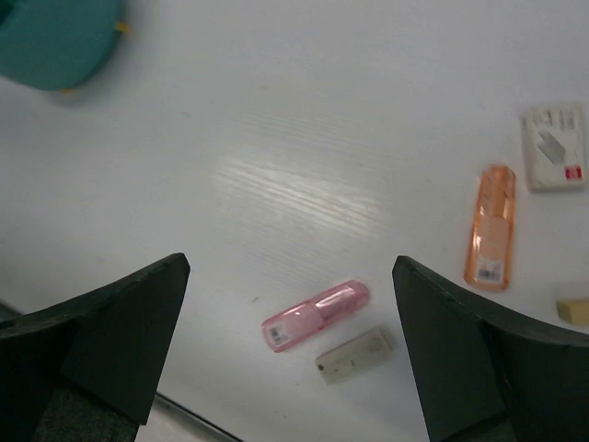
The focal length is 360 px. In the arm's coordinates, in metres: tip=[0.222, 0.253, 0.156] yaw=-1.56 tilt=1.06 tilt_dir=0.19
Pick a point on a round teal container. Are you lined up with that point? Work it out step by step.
Round teal container: at (56, 41)
Spot straight below the gripper: (351, 270)
Offset right in the picture ~ -0.229 m
Offset up in the picture ~ 0.189 m
Picture right, in the arm's axes = (cos(yaw), sin(yaw)) = (cos(-1.56), sin(-1.56)) = (0.011, -1.000)
Picture up, in the arm's axes = (-sin(yaw), cos(yaw)) = (1.000, 0.011)
Move = offset right * picture right + offset up * picture up = -0.229 * (0.011, -1.000) + 0.189 * (1.000, 0.011) = (0.186, 0.231) m
Target = tip + move = (0.222, 0.253) + (0.186, 0.231) = (0.408, 0.484) m
Distance to move = sqrt(0.186**2 + 0.231**2) = 0.297 m
Lined up (within 0.02 m)? 0.297 >= 0.02, so no
